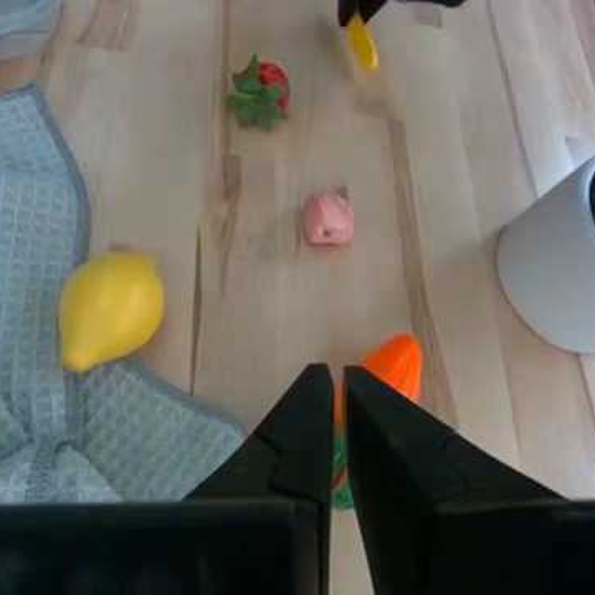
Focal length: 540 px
If I flick the yellow lemon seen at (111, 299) sideways toward whichever left-or-right border of the image is closest, does it go left or right?
a: left
b: right
=> a: left
To set a sponge in the same half of the image as the yellow lemon, should the robot put it in the left or right half?
a: left
b: right
=> a: left
